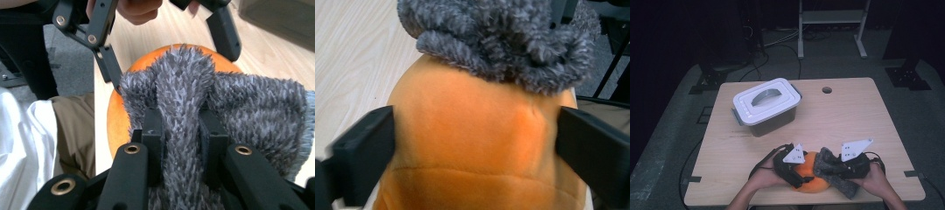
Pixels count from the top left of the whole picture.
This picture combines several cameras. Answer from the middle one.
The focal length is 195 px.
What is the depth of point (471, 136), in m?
0.078
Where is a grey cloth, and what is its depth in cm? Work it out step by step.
Pixel: (501, 39)
Edges: (416, 45), (593, 45)
Size in pixels = 593 − 416 = 177 px
Actual size ≈ 7.4 cm
Distance from the camera = focal length × actual size ÷ size in pixels = 195 × 7.4 ÷ 177 = 8.2 cm
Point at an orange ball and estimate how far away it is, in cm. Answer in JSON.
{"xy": [479, 143], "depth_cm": 7.7}
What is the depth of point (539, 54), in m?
0.077
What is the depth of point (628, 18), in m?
1.181
